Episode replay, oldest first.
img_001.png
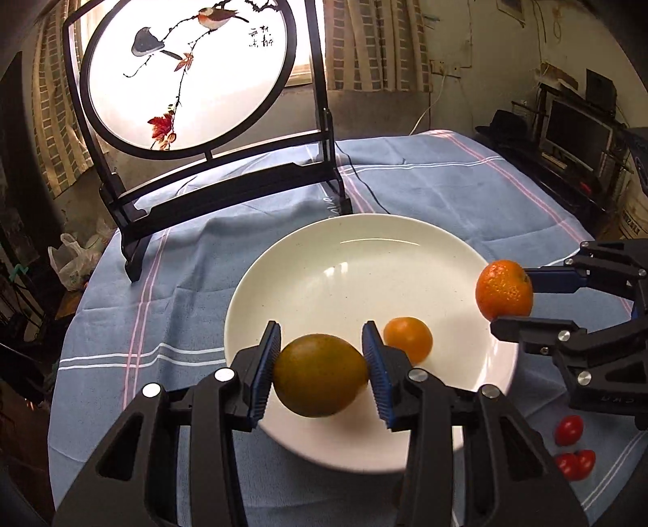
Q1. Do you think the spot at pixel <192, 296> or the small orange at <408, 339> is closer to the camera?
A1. In the comparison between the spot at pixel <192, 296> and the small orange at <408, 339>, the closer to the camera is the small orange at <408, 339>.

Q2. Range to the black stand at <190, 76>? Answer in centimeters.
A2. The scene depth at the black stand at <190, 76> is 21.3 centimetres.

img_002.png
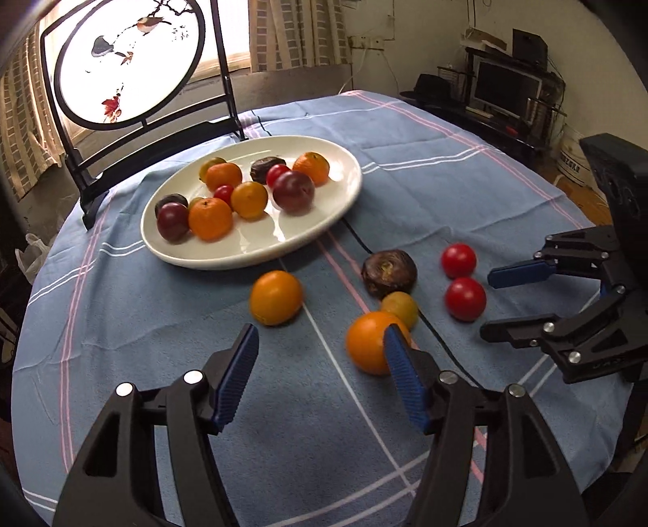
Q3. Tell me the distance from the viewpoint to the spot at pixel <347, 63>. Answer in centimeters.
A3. In this image, the depth of the spot at pixel <347, 63> is roughly 79.9 centimetres.

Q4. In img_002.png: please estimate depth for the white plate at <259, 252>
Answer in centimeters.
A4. Judging by eye, the white plate at <259, 252> is 17.3 centimetres from the camera.

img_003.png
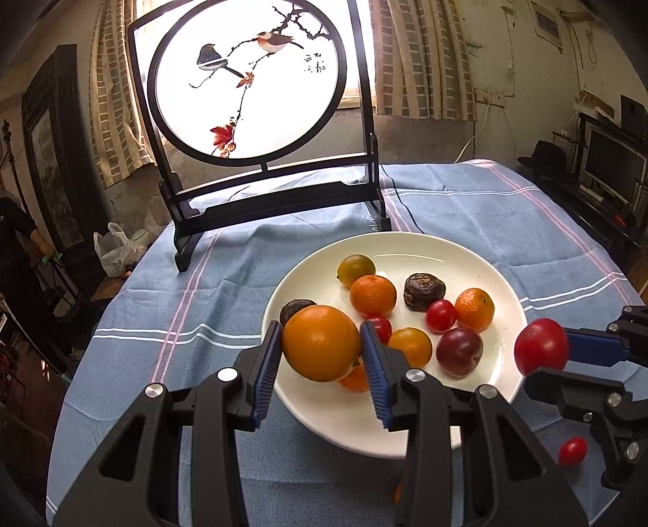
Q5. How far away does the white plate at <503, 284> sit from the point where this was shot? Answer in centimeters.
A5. From where the picture was taken, the white plate at <503, 284> is about 21.2 centimetres away.

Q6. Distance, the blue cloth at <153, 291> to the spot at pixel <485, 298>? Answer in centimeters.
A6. The real-world distance between the blue cloth at <153, 291> and the spot at pixel <485, 298> is approximately 43.9 centimetres.

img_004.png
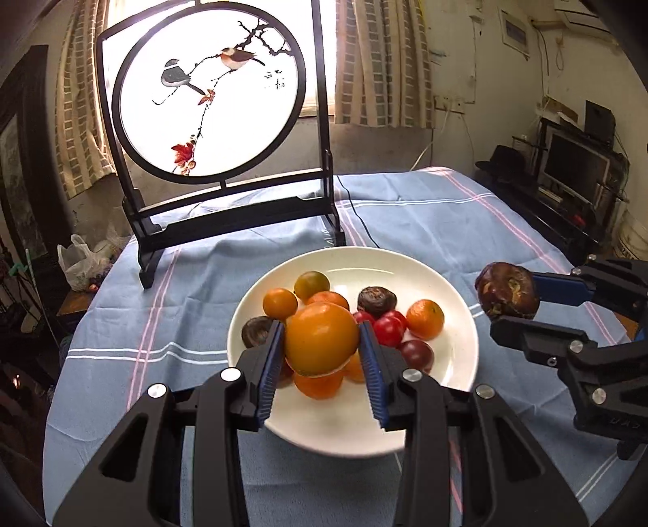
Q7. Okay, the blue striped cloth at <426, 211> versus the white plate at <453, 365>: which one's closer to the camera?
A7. Measured from the camera, the closer of the blue striped cloth at <426, 211> and the white plate at <453, 365> is the white plate.

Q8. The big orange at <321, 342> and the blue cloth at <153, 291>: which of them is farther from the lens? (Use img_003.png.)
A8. Between the big orange at <321, 342> and the blue cloth at <153, 291>, the greater distance from the camera belongs to the blue cloth.

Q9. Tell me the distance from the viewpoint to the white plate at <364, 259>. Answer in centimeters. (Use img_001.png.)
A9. Looking through the camera, the white plate at <364, 259> is about 26.9 centimetres away.

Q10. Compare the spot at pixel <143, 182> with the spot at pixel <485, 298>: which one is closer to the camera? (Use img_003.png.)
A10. Checking the spot at pixel <143, 182> against the spot at pixel <485, 298>, the one with less depth is the spot at pixel <485, 298>.

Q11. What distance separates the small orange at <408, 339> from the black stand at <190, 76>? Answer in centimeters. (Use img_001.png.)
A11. The estimated distance from the black stand at <190, 76> to the small orange at <408, 339> is 37.3 centimetres.

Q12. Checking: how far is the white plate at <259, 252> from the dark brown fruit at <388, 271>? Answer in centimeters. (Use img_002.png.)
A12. In the real scene, the white plate at <259, 252> and the dark brown fruit at <388, 271> are separated by 9.3 centimetres, point to point.

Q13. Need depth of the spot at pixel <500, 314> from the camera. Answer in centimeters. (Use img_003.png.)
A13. The camera sees the spot at pixel <500, 314> at a depth of 20.2 centimetres.

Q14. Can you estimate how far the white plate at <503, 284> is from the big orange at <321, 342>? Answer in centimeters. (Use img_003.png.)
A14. Going straight from the big orange at <321, 342> to the white plate at <503, 284> covers 22.3 centimetres.

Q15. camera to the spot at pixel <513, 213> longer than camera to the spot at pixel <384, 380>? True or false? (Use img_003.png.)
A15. true

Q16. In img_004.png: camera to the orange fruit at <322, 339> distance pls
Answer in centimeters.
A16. The range from the camera to the orange fruit at <322, 339> is 10.5 centimetres.

